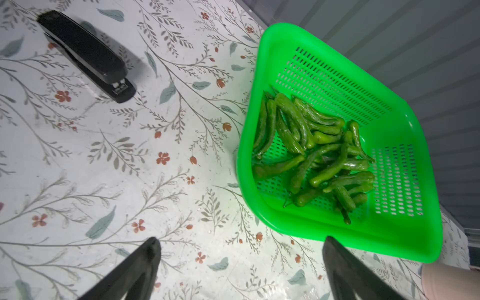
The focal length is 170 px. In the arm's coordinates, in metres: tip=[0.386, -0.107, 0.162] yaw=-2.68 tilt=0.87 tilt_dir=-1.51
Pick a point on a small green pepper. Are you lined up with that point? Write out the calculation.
Small green pepper: at (335, 167)
Going straight down, the gripper lands at: (192, 224)
Error right in the picture ≈ 0.236 m
Error up in the picture ≈ 0.083 m
Picture right, in the arm's axes = (cos(yaw), sin(yaw)) = (cos(-2.68), sin(-2.68)) = (-0.895, -0.445)
Picture up, in the arm's axes = (-sin(yaw), cos(yaw)) = (0.445, -0.895)
Move = error right · picture right + error up · picture up = 0.236 · (-0.895, -0.445) + 0.083 · (0.445, -0.895) = (-0.174, -0.179) m
Goal = tip + move = (0.386, -0.107) + (-0.174, -0.179) = (0.212, -0.286) m
Distance to move = √((-0.174)² + (-0.179)²) = 0.250 m
Lined up (within 0.02 m)? 0.250 ≥ 0.02, so no
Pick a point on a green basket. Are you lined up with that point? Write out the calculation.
Green basket: at (395, 226)
Going straight down, the gripper lands at: (192, 224)
Error right in the picture ≈ 0.358 m
Error up in the picture ≈ -0.013 m
Picture right, in the arm's axes = (cos(yaw), sin(yaw)) = (cos(-2.68), sin(-2.68)) = (-0.895, -0.445)
Picture up, in the arm's axes = (-sin(yaw), cos(yaw)) = (0.445, -0.895)
Move = error right · picture right + error up · picture up = 0.358 · (-0.895, -0.445) + (-0.013) · (0.445, -0.895) = (-0.326, -0.148) m
Goal = tip + move = (0.386, -0.107) + (-0.326, -0.148) = (0.060, -0.255) m
Distance to move = √((-0.326)² + (-0.148)²) = 0.358 m
Lined up (within 0.02 m)? 0.358 ≥ 0.02, so no
